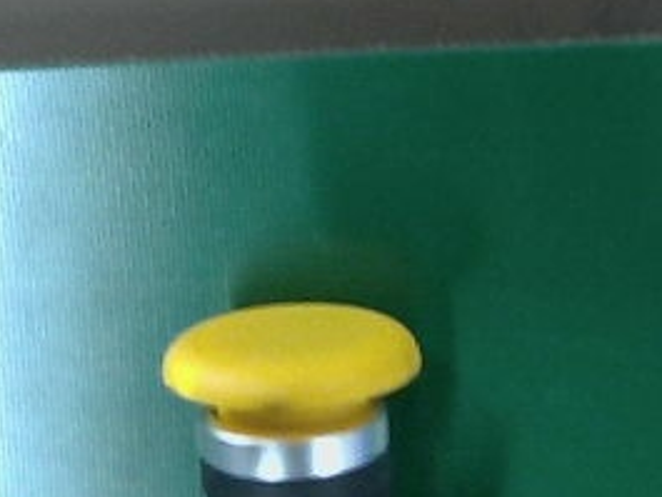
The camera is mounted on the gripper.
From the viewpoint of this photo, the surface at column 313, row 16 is 26.0 centimetres away.
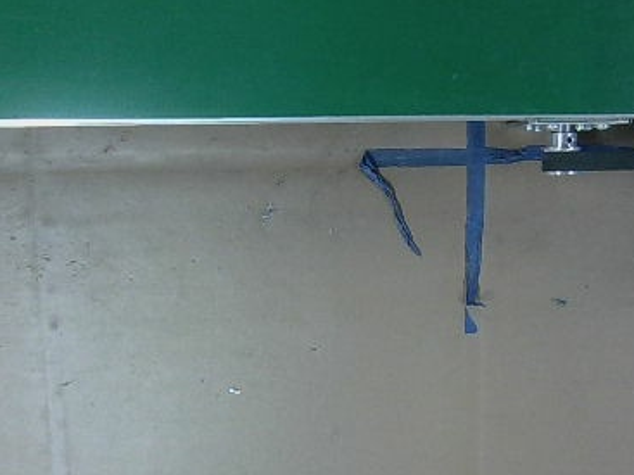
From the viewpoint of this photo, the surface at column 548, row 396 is 46.1 centimetres away.
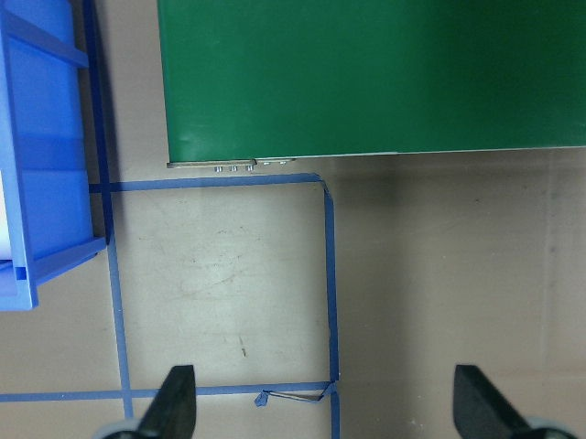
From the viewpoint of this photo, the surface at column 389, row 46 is 37.2 centimetres away.
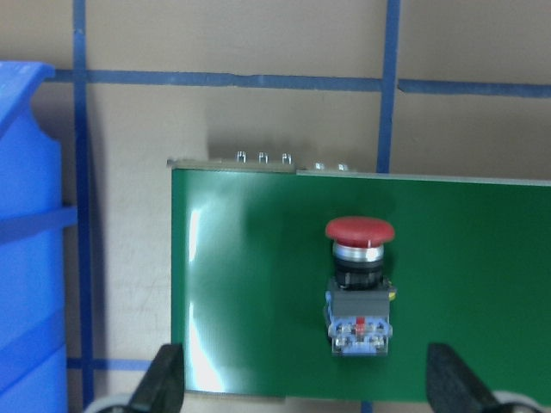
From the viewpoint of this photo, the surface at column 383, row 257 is 25.5 centimetres away.
